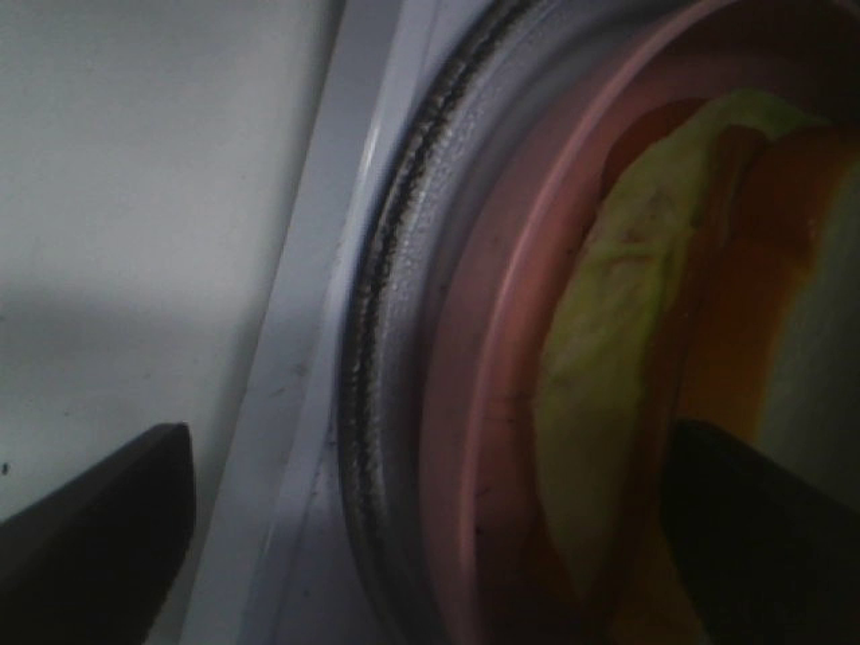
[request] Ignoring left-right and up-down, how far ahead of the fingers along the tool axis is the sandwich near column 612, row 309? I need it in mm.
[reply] 48mm
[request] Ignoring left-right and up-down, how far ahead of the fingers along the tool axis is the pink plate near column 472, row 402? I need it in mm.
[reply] 10mm
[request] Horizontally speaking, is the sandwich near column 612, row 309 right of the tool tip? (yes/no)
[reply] yes
